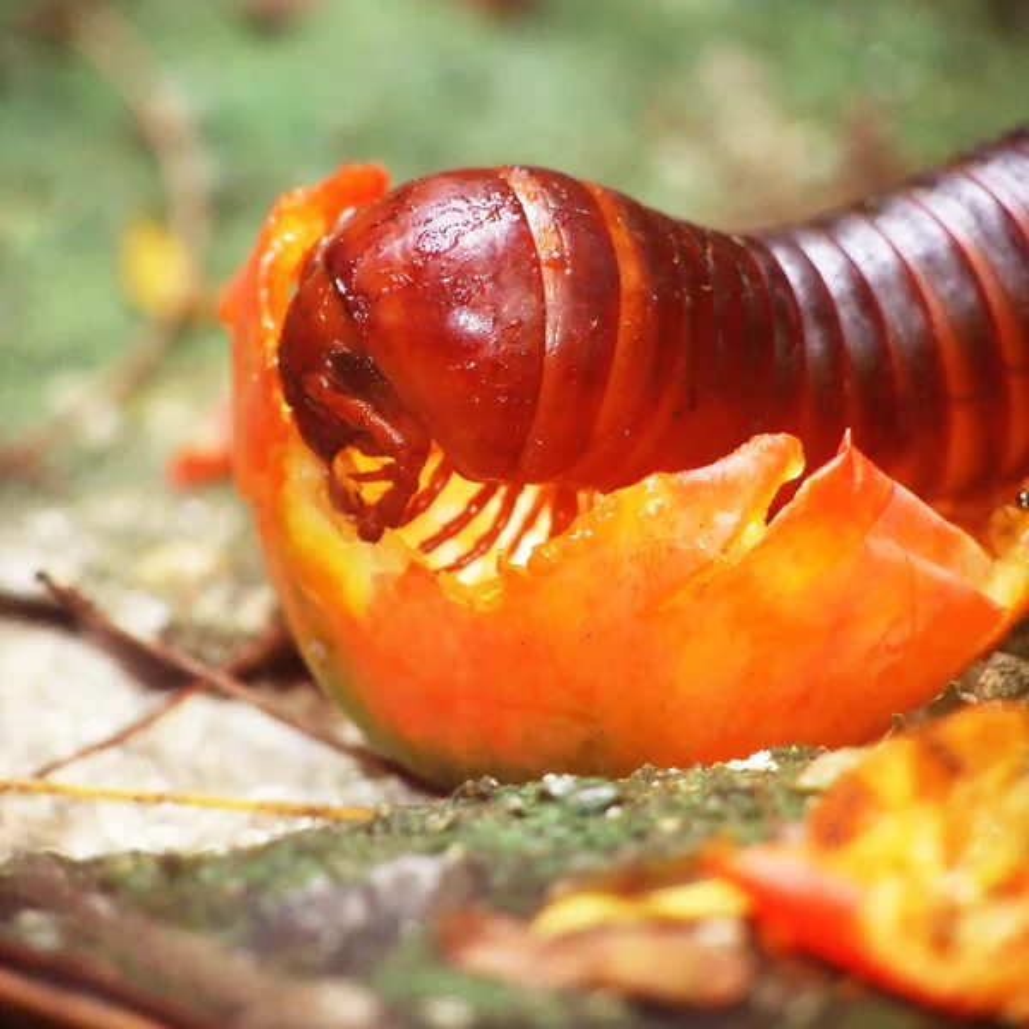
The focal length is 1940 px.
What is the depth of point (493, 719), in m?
0.068
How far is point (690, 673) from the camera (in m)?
0.065
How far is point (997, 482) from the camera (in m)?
0.075
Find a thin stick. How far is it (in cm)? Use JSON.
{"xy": [199, 671], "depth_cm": 7.8}
